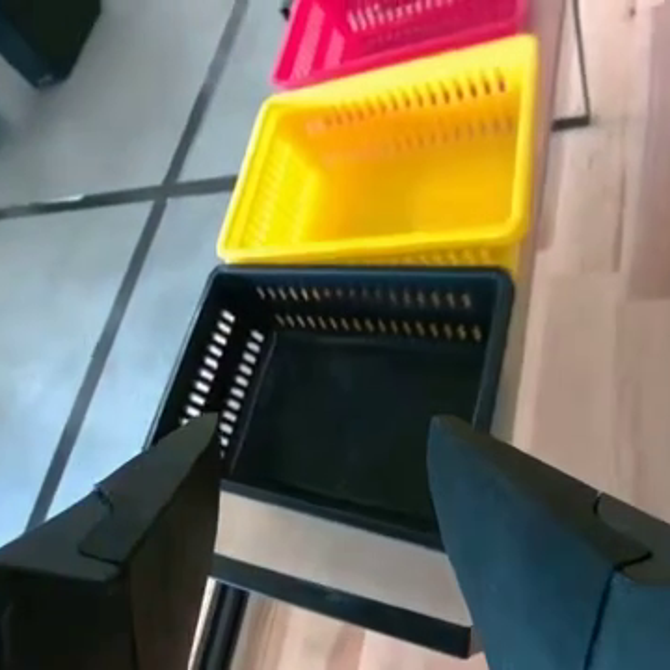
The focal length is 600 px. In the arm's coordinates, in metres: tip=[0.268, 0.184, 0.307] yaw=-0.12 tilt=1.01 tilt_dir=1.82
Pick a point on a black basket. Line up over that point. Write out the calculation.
Black basket: pixel (354, 395)
Where the gripper would land: (577, 630)
Error right in the image ≈ -0.061 m
Error up in the image ≈ 0.096 m
Image right, in the arm's axes = (cos(yaw), sin(yaw)) = (cos(-0.12), sin(-0.12)) = (0.993, -0.120)
Image up, in the arm's axes = (-sin(yaw), cos(yaw)) = (0.120, 0.993)
Move = error right * image right + error up * image up = -0.061 * (0.993, -0.120) + 0.096 * (0.120, 0.993) = (-0.049, 0.103) m
New position = tip + move = (0.268, 0.184) + (-0.049, 0.103) = (0.219, 0.287) m
Distance to move = sqrt((-0.049)^2 + 0.103^2) = 0.114 m
Already lined up (within 0.02 m)? 0.114 >= 0.02, so no
